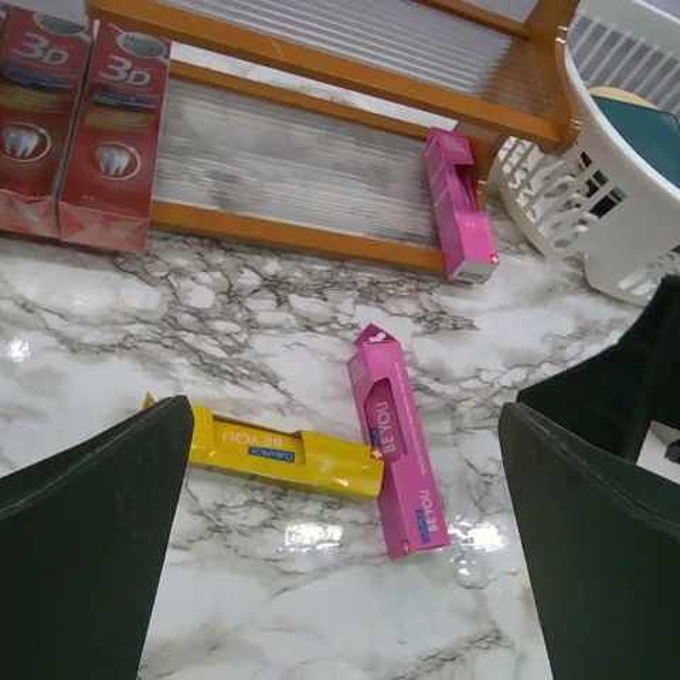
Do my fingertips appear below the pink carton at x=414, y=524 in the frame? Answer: No.
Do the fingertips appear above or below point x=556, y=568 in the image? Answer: Above.
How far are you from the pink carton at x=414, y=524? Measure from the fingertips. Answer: 0.258 meters.
